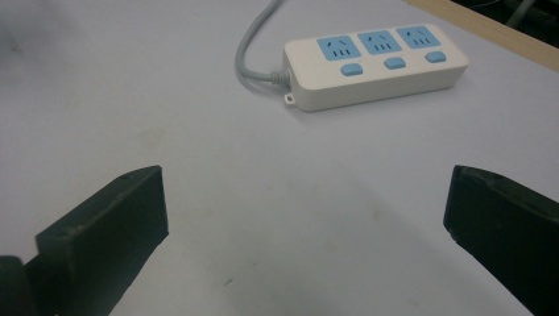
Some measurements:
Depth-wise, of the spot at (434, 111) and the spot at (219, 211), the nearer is the spot at (219, 211).
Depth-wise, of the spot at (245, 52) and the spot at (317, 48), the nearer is the spot at (317, 48).
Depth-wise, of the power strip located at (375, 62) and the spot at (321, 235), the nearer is the spot at (321, 235).
